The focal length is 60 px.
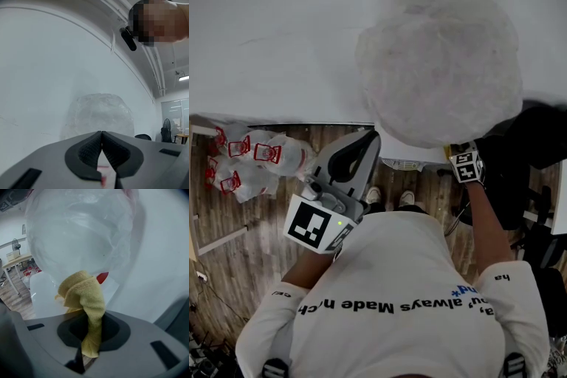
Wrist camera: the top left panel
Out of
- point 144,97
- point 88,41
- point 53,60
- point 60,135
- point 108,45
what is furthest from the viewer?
point 144,97

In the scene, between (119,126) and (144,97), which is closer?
(119,126)

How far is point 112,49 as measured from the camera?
0.74m

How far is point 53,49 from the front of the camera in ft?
1.14

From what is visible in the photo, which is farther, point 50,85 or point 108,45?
point 108,45

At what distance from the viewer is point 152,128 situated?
134.1 cm

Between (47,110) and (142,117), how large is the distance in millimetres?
1337

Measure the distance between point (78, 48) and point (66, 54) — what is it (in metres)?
0.13

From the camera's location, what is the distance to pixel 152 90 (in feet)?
7.62

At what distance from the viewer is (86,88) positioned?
0.43 m

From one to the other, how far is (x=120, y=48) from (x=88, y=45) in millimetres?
792

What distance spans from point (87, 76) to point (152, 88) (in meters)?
3.53

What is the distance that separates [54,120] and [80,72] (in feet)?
1.06

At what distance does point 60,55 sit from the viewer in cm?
37.0

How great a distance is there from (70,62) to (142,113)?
49.56 inches

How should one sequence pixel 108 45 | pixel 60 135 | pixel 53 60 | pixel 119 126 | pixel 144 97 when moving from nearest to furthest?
pixel 119 126 → pixel 60 135 → pixel 53 60 → pixel 108 45 → pixel 144 97

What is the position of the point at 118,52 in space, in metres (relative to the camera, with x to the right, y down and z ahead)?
(0.354, -0.655, 0.867)

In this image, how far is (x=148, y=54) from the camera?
1.07 m

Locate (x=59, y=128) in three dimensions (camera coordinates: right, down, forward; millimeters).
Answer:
(-176, 165, 279)

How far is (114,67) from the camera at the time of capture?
691 millimetres

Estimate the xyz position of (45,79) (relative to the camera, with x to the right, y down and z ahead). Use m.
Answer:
(-0.254, -0.081, 0.299)

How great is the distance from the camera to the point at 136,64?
1389 millimetres

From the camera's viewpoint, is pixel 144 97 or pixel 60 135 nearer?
pixel 60 135
